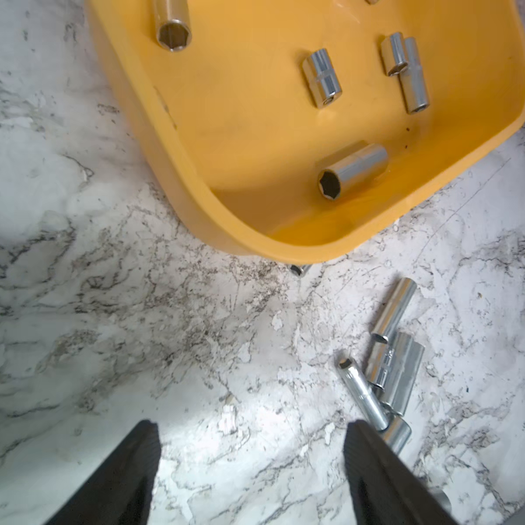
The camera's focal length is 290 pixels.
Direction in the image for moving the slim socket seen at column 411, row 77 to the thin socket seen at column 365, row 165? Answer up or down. Down.
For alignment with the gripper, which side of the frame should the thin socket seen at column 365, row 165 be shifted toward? Left.
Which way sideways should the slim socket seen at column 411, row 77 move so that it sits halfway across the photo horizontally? Left.
